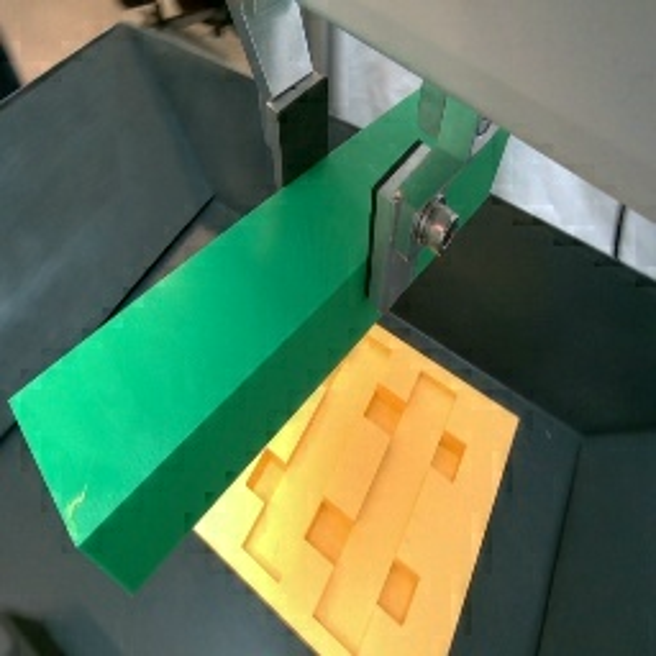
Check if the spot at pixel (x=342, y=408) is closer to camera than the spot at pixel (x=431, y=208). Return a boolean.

false

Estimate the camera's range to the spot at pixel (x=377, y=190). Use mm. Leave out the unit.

107

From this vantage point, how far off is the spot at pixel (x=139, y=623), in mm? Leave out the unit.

361

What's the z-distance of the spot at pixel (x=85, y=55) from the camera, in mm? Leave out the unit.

506

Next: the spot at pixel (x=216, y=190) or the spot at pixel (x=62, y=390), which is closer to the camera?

spot at pixel (x=62, y=390)

